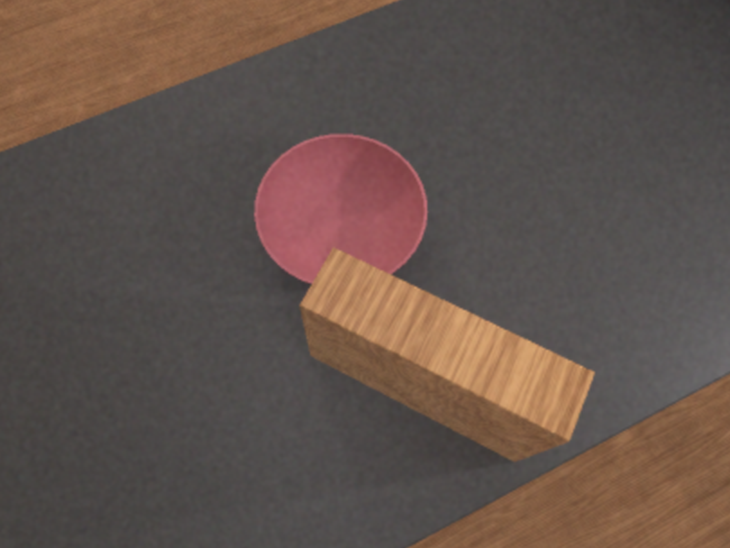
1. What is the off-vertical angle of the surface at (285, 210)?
~53 deg
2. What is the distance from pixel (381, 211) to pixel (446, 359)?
~24 centimeters
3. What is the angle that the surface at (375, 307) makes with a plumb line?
~90 deg
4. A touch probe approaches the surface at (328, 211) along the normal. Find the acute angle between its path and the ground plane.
~90 deg
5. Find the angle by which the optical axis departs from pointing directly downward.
~21 deg
